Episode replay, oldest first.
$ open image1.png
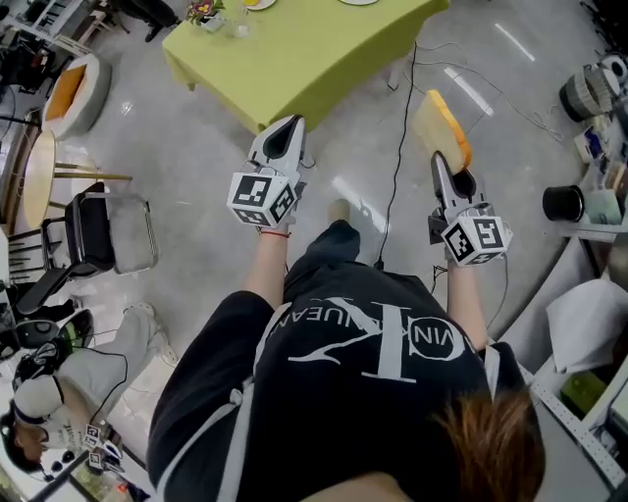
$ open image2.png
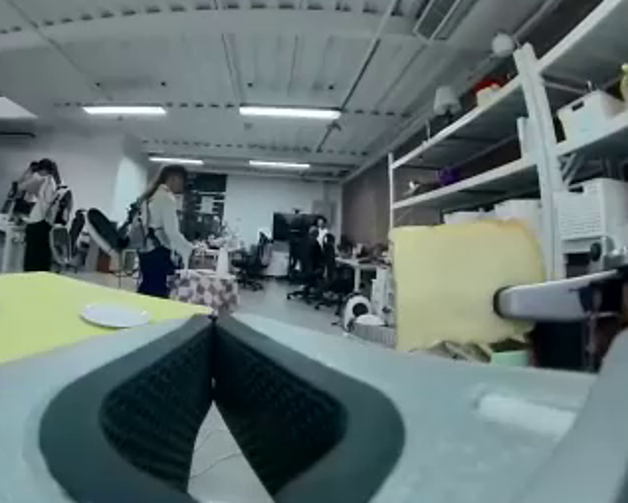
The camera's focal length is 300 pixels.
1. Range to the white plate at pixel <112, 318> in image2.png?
Approximately 1.8 ft.
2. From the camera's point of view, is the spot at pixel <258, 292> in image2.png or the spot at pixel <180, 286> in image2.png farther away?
The more distant is the spot at pixel <258, 292> in image2.png.
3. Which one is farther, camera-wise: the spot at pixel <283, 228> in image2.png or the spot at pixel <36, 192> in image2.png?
That's the spot at pixel <283, 228> in image2.png.
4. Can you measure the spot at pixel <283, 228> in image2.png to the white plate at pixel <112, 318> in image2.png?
It's about 15.5 ft.
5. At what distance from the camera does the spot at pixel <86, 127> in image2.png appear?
Close to 12.4 ft.
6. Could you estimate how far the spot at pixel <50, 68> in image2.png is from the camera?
Looks like 7.5 ft.
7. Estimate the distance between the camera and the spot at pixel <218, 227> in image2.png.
It's about 16.6 ft away.
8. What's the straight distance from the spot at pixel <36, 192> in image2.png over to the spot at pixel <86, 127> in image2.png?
About 7.2 ft apart.
